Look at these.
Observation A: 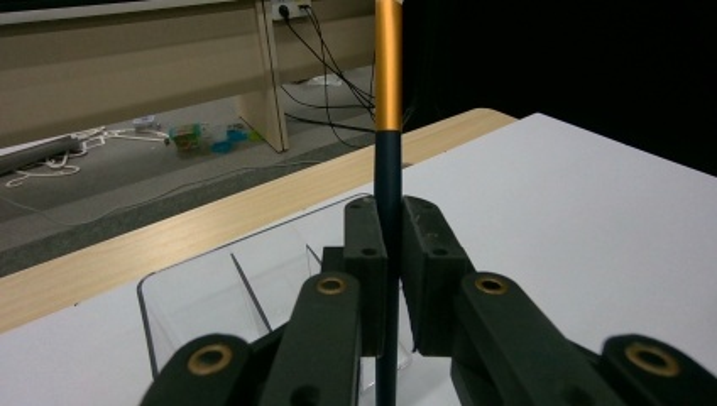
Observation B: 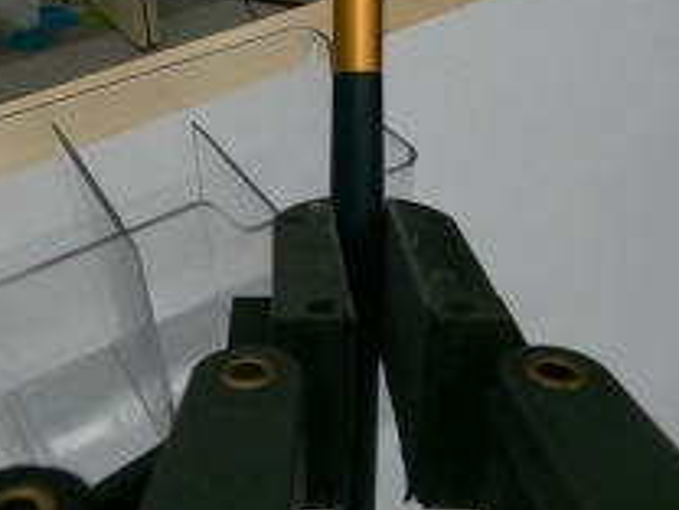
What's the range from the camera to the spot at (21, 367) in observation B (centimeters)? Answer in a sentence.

The distance from the camera to the spot at (21, 367) in observation B is 16 cm.

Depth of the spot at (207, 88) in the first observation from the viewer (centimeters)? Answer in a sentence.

The distance between the lens and the spot at (207, 88) in the first observation is 148 cm.

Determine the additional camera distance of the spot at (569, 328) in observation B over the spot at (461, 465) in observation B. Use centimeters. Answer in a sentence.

The spot at (569, 328) in observation B is farther from the camera than the spot at (461, 465) in observation B by 19 cm.

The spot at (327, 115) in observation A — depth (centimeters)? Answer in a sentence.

The spot at (327, 115) in observation A is at a depth of 217 cm.

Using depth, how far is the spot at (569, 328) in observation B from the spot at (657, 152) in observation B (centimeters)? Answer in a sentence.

The segment joining the spot at (569, 328) in observation B and the spot at (657, 152) in observation B has a length of 13 cm.

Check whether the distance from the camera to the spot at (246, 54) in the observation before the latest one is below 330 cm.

Yes.

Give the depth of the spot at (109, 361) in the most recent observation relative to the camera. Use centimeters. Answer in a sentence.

Measured from the camera, the spot at (109, 361) in the most recent observation is 17 cm away.

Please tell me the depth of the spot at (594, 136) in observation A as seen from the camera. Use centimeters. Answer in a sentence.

Looking through the camera, the spot at (594, 136) in observation A is about 48 cm away.

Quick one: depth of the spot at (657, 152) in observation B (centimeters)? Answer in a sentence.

Looking through the camera, the spot at (657, 152) in observation B is about 35 cm away.

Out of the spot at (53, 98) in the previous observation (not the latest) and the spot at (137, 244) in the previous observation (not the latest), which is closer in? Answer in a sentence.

From the camera's viewpoint, the closer of the spot at (53, 98) in the previous observation (not the latest) and the spot at (137, 244) in the previous observation (not the latest) is the spot at (137, 244) in the previous observation (not the latest).

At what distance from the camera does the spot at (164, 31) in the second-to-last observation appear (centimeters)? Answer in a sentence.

The spot at (164, 31) in the second-to-last observation has a depth from the camera of 130 cm.

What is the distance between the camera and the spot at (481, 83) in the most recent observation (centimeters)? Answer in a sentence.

The range from the camera to the spot at (481, 83) in the most recent observation is 39 cm.

